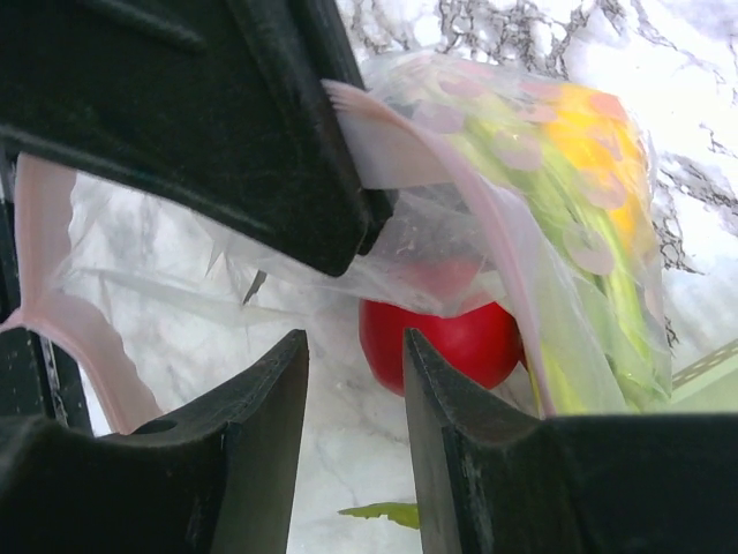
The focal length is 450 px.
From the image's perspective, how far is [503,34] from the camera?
1.184ft

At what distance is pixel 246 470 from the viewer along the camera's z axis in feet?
0.251

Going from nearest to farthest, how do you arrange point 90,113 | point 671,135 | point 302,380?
point 90,113
point 302,380
point 671,135

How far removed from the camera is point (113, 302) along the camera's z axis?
1.122 ft

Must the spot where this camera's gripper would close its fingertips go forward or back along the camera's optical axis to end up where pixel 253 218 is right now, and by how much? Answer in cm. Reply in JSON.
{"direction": "back", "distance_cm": 8.1}

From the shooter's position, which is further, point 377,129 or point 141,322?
point 141,322

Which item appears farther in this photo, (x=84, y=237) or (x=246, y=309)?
(x=84, y=237)

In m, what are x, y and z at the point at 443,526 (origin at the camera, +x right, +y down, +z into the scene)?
(0.010, 0.036, 0.066)

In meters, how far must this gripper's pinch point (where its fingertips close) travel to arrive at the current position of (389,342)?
0.063

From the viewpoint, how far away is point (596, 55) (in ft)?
1.130

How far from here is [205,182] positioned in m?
0.066

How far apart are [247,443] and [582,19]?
0.409 metres

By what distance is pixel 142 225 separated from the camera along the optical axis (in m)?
0.357

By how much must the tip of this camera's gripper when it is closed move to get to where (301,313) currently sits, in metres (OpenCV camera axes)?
(-0.044, 0.004, 0.171)

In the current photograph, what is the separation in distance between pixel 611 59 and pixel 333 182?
14.55 inches

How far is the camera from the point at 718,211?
30.0cm

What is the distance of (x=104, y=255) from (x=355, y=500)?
265mm

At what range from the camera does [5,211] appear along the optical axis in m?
0.374

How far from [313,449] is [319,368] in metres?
0.052

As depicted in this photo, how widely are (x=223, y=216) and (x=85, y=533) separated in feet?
0.143

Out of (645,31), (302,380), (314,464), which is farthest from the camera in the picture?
(645,31)

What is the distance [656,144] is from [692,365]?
0.155 m

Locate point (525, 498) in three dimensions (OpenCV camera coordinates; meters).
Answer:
(0.014, 0.020, 0.040)

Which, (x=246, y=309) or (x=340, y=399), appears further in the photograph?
(x=246, y=309)

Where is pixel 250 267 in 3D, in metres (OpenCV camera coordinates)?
(-0.089, -0.009, 0.334)

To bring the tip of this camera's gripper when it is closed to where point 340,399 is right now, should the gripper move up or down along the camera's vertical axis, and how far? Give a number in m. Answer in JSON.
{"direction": "down", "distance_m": 0.060}

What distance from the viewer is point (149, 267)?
0.346 m
